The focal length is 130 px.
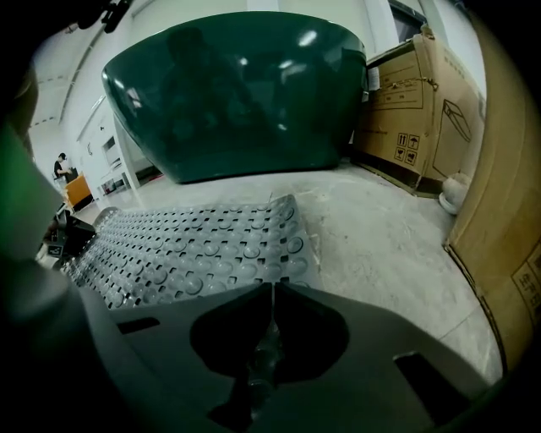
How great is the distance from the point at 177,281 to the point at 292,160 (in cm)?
44.7

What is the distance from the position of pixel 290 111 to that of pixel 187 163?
378 mm

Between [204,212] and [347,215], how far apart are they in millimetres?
277

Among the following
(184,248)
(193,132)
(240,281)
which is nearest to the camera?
(240,281)

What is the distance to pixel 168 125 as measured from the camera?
27.0cm

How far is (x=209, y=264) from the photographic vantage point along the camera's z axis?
0.474ft

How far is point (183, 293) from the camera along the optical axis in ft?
0.367

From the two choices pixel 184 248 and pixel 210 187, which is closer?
pixel 184 248

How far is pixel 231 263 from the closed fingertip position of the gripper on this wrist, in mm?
58

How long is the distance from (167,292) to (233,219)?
0.146 m

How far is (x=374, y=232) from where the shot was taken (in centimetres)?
17.2

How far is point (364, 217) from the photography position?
20.6 centimetres

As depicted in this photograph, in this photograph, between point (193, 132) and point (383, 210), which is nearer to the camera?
point (383, 210)

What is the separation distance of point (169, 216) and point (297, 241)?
28.3 cm

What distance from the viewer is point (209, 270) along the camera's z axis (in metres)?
0.137

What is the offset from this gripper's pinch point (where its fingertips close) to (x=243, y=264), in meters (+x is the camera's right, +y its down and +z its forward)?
(-0.027, 0.001, 0.038)

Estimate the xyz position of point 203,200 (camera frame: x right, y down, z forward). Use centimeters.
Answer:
(-18.2, -5.0, 31.1)

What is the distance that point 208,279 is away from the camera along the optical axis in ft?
0.417

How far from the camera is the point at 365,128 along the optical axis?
0.446m

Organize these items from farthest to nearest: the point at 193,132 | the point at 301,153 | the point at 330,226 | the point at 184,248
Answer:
the point at 301,153
the point at 193,132
the point at 330,226
the point at 184,248

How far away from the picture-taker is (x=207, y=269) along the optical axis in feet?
0.453

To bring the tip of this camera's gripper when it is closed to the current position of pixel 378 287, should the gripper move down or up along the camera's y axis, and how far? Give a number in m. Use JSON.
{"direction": "down", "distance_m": 0.021}

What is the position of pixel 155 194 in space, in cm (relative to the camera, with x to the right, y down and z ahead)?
(-48.6, -9.9, 41.4)

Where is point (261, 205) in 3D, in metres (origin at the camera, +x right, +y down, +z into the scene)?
(-0.022, -0.027, 0.253)

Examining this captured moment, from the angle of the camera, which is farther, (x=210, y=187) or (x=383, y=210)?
(x=210, y=187)

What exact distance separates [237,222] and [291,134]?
1.062 ft

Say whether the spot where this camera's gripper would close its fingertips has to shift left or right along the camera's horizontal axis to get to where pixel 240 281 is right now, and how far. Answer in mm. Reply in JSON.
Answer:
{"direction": "left", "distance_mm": 27}
